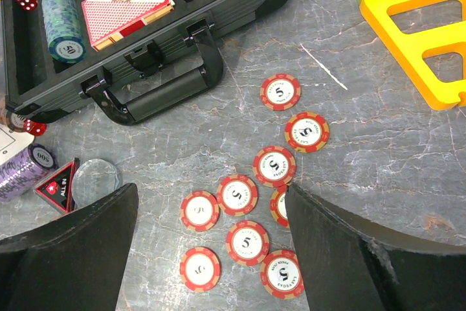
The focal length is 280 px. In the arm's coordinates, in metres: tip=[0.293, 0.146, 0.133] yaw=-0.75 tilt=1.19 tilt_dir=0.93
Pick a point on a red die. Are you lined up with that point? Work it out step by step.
Red die: pixel (33, 127)
Spot straight below the gripper: (248, 209)
Gap right in the picture ≈ -0.263 m
Gap up in the picture ≈ 0.105 m
Picture right, in the arm's axes = (cos(yaw), sin(yaw)) = (cos(-0.75), sin(-0.75)) = (0.732, -0.682)
Picture up, in the arm's axes = (-sin(yaw), cos(yaw)) = (0.682, 0.732)
Move = gap right × picture right + gap up × picture up = -0.263 × (0.732, -0.682) + 0.105 × (0.682, 0.732) = (-0.121, 0.256) m
New position = tip + move = (0.293, 0.146) + (-0.121, 0.256) = (0.172, 0.402) m
Distance to move = √((-0.121)² + 0.256²) = 0.283 m
Lined up (within 0.02 m)? 0.283 ≥ 0.02, so no
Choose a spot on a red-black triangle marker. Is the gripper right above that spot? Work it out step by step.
Red-black triangle marker: pixel (52, 188)
Spot straight below the gripper: (248, 209)
Gap right in the picture ≈ -0.227 m
Gap up in the picture ≈ 0.030 m
Picture right, in the arm's axes = (cos(yaw), sin(yaw)) = (cos(-0.75), sin(-0.75)) = (0.732, -0.682)
Picture up, in the arm's axes = (-sin(yaw), cos(yaw)) = (0.682, 0.732)
Move = gap right × picture right + gap up × picture up = -0.227 × (0.732, -0.682) + 0.030 × (0.682, 0.732) = (-0.146, 0.177) m
New position = tip + move = (0.293, 0.146) + (-0.146, 0.177) = (0.147, 0.323) m
Distance to move = √((-0.146)² + 0.177²) = 0.229 m
Lined up (within 0.02 m)? 0.229 ≥ 0.02, so no
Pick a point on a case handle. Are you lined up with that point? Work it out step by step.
Case handle: pixel (130, 113)
Spot straight below the gripper: (248, 209)
Gap right in the picture ≈ -0.121 m
Gap up in the picture ≈ 0.103 m
Picture right, in the arm's axes = (cos(yaw), sin(yaw)) = (cos(-0.75), sin(-0.75)) = (0.732, -0.682)
Picture up, in the arm's axes = (-sin(yaw), cos(yaw)) = (0.682, 0.732)
Move = gap right × picture right + gap up × picture up = -0.121 × (0.732, -0.682) + 0.103 × (0.682, 0.732) = (-0.018, 0.158) m
New position = tip + move = (0.293, 0.146) + (-0.018, 0.158) = (0.275, 0.304) m
Distance to move = √((-0.018)² + 0.158²) = 0.159 m
Lined up (within 0.02 m)? 0.159 ≥ 0.02, so no
